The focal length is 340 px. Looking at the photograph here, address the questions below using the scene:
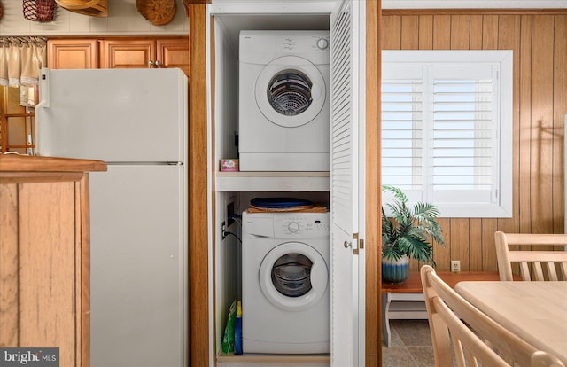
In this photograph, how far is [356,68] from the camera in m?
1.43

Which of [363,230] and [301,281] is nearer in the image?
[363,230]

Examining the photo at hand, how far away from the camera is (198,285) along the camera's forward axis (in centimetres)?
186

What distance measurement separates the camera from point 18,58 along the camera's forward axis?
107 inches

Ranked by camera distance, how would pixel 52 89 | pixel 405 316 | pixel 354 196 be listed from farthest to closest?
pixel 405 316 → pixel 52 89 → pixel 354 196

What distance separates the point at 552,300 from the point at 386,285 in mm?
1431

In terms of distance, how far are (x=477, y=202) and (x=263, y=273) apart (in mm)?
2022

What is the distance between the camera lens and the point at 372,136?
1616mm

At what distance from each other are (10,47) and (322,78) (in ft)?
8.37

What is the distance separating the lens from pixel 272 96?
2170 millimetres

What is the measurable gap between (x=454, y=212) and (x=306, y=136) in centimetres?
163

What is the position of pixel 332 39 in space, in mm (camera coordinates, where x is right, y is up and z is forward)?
(269, 789, 1876)

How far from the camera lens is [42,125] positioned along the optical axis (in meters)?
1.79

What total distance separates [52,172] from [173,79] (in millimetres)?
1258

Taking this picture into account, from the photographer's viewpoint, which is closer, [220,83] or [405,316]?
[220,83]

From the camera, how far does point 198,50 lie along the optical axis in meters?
1.82

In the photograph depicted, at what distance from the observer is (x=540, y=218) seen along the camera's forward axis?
2.97 m

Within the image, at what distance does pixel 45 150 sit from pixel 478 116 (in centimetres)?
313

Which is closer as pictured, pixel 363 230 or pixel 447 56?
pixel 363 230

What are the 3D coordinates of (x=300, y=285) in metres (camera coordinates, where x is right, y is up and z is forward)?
(0.11, -0.64, 2.13)

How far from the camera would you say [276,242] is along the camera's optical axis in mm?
2080

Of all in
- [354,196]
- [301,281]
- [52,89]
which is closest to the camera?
[354,196]

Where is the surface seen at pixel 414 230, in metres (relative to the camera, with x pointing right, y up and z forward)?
(0.98, -0.36, 2.57)
